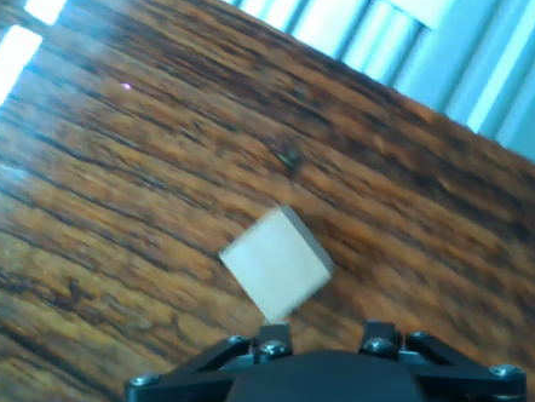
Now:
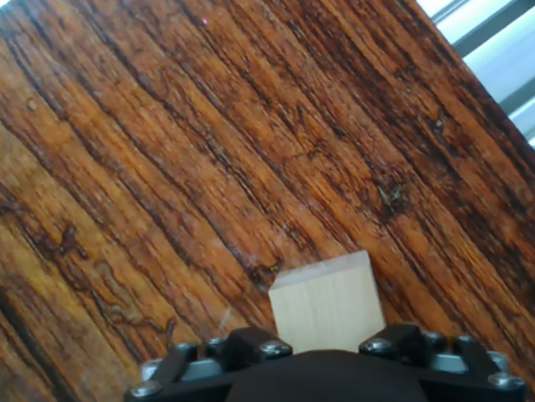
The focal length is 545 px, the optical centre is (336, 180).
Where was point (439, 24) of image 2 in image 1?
[267, 20]
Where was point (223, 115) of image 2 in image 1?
[143, 153]
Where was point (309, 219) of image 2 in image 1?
[238, 200]
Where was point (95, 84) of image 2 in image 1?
[44, 171]
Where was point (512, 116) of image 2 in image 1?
[346, 60]
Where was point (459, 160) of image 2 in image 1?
[324, 109]
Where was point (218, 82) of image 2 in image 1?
[129, 131]
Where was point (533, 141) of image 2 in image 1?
[369, 70]
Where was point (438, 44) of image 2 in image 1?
[271, 33]
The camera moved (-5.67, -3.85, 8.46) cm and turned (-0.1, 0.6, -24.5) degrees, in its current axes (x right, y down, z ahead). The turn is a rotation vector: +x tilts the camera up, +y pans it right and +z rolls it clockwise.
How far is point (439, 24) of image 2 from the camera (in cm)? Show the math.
Match in image 1: (267, 20)
Lens distortion: small
Corrected for the turn = (267, 20) rotated by (0.1, -0.6, 24.5) degrees = (334, 3)
Parallax in x = 334 - 439 = -105 px
Pixels from centre = 334 - 336 = -2 px
Depth = (focal length × move right - pixels from centre × move ahead) / parallax = (545 × (-5.67) - (-2) × 8.46) / (-105) = (-3090.15 - (-16.92)) / (-105) = -3073.23 / (-105) = 29.3 cm
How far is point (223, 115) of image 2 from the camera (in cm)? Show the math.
Match in image 1: (143, 153)
Lens distortion: small
Corrected for the turn = (143, 153) rotated by (0.1, -0.6, 24.5) degrees = (166, 73)
Parallax in x = 166 - 223 = -57 px
Pixels from centre = 166 - 336 = -170 px
Depth = (focal length × move right - pixels from centre × move ahead) / parallax = (545 × (-5.67) - (-170) × 8.46) / (-57) = (-3090.15 - (-1438.2)) / (-57) = -1651.95 / (-57) = 29.0 cm
